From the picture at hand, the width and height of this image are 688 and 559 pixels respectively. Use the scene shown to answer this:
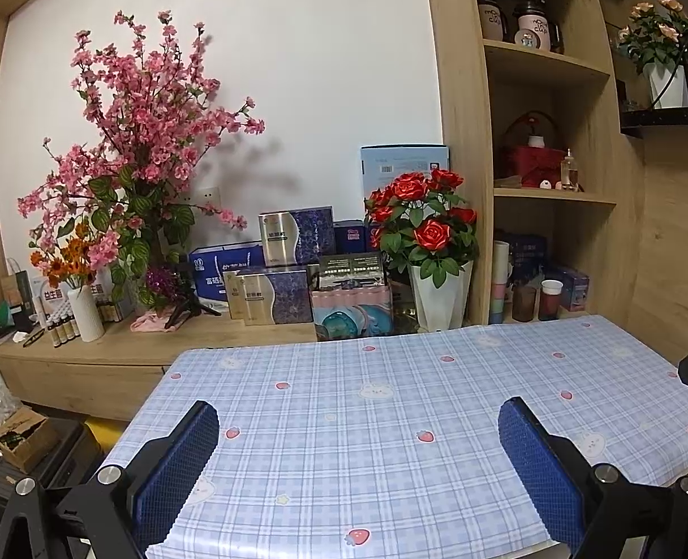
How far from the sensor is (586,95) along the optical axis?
0.769 meters

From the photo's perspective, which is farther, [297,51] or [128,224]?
[297,51]

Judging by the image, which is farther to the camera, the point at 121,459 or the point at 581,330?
the point at 581,330

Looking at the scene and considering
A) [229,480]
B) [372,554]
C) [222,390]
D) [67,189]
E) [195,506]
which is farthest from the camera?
[67,189]

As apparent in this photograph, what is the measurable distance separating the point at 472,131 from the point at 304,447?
0.803m

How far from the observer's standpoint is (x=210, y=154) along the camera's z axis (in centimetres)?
110.9

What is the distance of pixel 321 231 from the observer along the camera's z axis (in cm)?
100.4

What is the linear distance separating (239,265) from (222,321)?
19.5 cm

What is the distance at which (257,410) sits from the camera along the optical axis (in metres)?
0.601

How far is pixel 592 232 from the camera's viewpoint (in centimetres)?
87.5

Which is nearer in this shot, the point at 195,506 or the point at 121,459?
the point at 195,506

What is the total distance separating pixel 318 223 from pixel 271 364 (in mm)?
432

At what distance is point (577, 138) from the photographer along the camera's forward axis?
2.849 ft

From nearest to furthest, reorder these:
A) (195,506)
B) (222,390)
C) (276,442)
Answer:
(195,506)
(276,442)
(222,390)

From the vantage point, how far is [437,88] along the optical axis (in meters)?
1.027

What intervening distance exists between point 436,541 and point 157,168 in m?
1.068

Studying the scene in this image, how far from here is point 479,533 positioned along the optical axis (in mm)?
315

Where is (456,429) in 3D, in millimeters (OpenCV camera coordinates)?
(183, 243, 509)

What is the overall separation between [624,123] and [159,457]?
112.1 cm

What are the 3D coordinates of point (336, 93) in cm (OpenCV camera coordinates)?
(-2.8, -62.1, 104.2)

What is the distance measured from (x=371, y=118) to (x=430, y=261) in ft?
1.899

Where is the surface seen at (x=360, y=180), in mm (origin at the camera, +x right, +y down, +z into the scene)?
(52, -328, 1123)

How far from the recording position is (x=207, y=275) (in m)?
1.123
